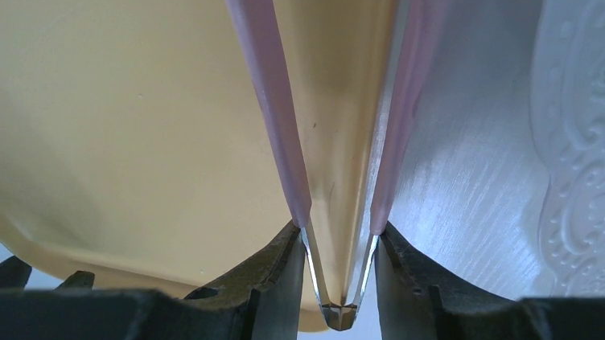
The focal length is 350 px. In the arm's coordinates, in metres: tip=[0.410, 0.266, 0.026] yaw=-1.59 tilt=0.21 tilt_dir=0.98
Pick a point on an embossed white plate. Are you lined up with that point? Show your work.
Embossed white plate: at (595, 151)
Where the gripper would land: (343, 208)
Offset right in the picture ≈ 0.081 m
Offset up in the picture ≈ 0.050 m
Picture right, in the arm's axes = (cos(yaw), sin(yaw)) = (cos(-1.59), sin(-1.59)) = (-0.019, -1.000)
Picture up, in the arm's axes = (-sin(yaw), cos(yaw)) = (1.000, -0.019)
Move = offset right · picture right + offset up · picture up = 0.081 · (-0.019, -1.000) + 0.050 · (1.000, -0.019) = (0.048, -0.082) m
New position = tip + move = (0.410, 0.266) + (0.048, -0.082) = (0.458, 0.184) m
Distance to move = √(0.048² + (-0.082)²) = 0.095 m
Lined up (within 0.02 m)? 0.095 ≥ 0.02, so no
